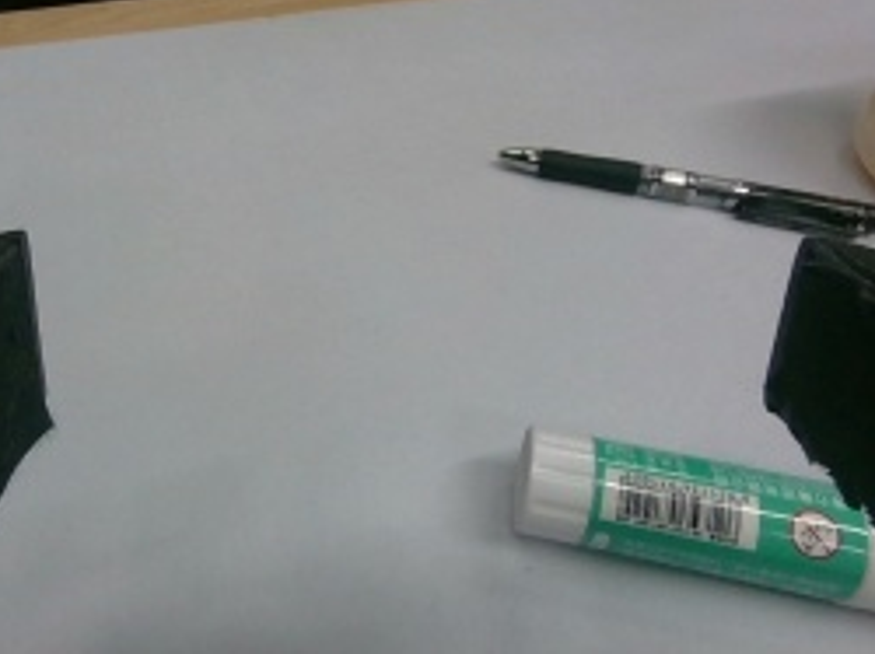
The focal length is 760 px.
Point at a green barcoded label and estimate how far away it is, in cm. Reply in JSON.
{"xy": [733, 522], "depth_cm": 16.4}
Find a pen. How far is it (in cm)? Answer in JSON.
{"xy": [761, 204], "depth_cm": 28.2}
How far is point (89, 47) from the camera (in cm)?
38.4
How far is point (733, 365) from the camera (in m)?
0.228
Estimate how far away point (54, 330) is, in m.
0.234
